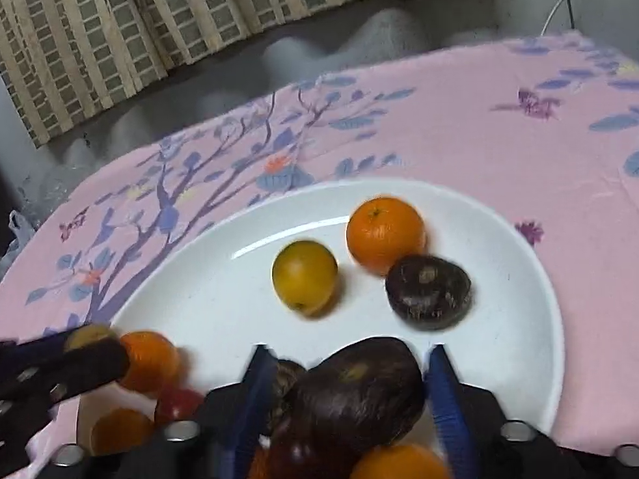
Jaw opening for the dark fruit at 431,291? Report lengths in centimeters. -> 4.3 centimeters.
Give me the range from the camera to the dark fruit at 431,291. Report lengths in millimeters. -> 187 millimeters.
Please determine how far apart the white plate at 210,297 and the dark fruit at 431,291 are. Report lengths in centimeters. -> 15.5 centimeters.
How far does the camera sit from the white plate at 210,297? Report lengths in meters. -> 0.263 meters.
